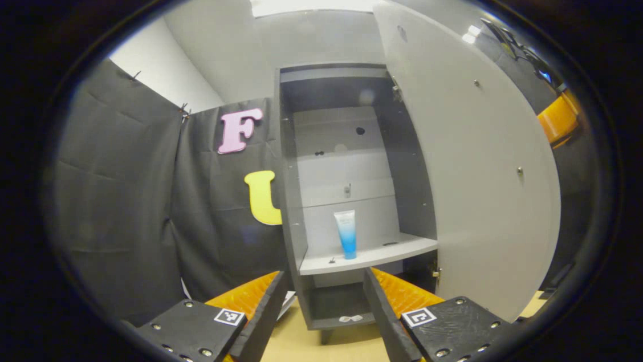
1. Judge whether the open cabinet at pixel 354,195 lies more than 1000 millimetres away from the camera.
No.
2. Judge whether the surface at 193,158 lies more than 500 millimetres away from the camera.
Yes.
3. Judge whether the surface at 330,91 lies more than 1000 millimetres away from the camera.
No.
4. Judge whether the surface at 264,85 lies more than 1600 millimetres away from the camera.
Yes.
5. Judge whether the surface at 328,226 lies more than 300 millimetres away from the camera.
Yes.
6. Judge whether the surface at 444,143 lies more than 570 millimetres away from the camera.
No.
